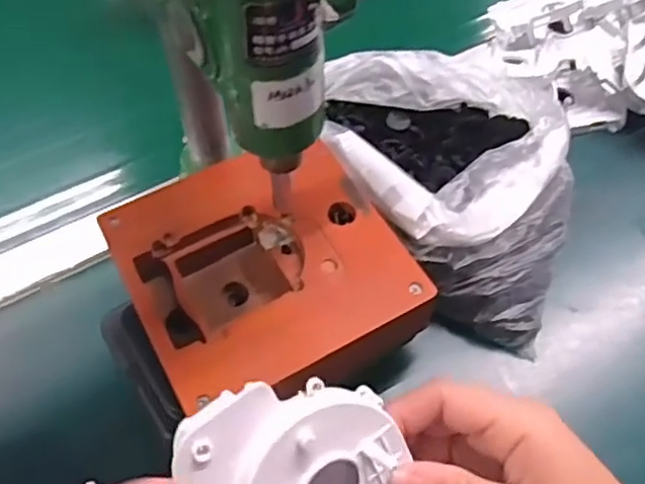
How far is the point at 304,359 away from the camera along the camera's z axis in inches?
13.72

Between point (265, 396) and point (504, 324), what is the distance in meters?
0.231

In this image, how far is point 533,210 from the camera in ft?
1.405

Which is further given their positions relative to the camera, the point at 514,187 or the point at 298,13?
the point at 514,187

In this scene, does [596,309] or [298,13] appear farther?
[596,309]

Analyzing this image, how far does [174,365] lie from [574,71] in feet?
1.323

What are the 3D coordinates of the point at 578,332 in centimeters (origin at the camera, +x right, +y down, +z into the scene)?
(17.5, 6.2, 43.4)

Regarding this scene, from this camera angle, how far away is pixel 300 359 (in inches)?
13.73

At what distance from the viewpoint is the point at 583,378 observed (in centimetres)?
40.7

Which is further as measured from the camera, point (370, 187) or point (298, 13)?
point (370, 187)

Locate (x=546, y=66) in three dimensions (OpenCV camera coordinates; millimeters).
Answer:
(185, -145, 527)

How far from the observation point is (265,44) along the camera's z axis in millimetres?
241

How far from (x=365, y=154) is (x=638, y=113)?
0.245 m

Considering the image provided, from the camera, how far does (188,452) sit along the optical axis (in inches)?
8.21

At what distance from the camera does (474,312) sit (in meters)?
0.417

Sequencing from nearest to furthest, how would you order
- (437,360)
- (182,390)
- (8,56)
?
1. (182,390)
2. (437,360)
3. (8,56)

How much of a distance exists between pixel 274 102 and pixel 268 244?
144 millimetres

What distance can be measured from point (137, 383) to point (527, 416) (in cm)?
24.5

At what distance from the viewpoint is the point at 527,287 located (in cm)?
41.7

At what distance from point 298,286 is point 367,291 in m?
0.040

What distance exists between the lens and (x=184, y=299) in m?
0.382

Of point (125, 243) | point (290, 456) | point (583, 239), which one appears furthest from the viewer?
point (583, 239)

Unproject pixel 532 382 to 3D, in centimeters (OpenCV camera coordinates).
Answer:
(13.4, 9.0, 40.7)
